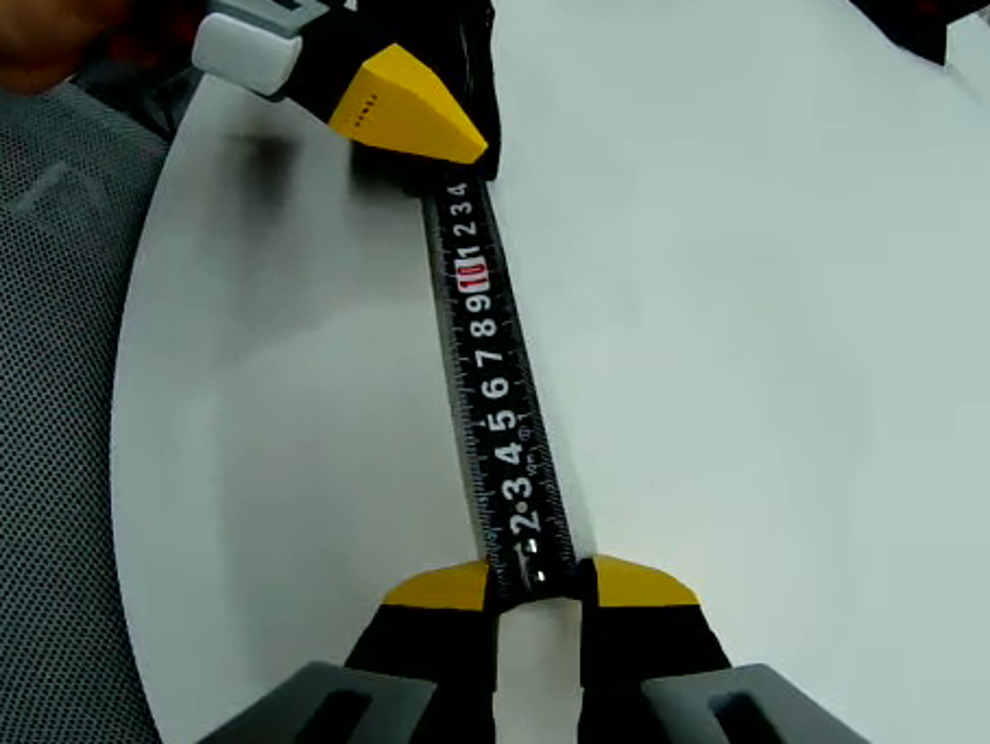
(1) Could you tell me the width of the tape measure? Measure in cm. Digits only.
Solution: 2.2
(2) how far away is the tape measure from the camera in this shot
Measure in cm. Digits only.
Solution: 11.7
